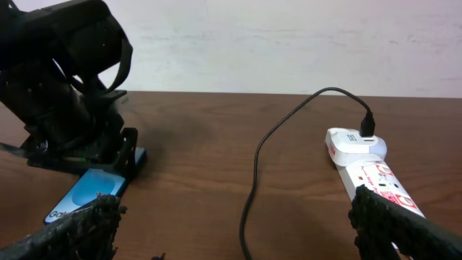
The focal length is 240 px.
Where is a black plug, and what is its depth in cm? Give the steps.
Position in the image: (368, 123)
Endpoints: (366, 136), (370, 112)
Size in pixels = √((370 − 366)² + (136 − 112)²) = 24 px
Real size ≈ 3.4 cm
Distance = focal length × real size ÷ size in pixels = 240 × 3.4 ÷ 24 = 34.0 cm
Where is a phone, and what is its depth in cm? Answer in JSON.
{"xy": [97, 181], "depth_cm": 33.6}
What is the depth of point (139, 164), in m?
0.377
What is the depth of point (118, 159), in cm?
27.8
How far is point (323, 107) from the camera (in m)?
0.536
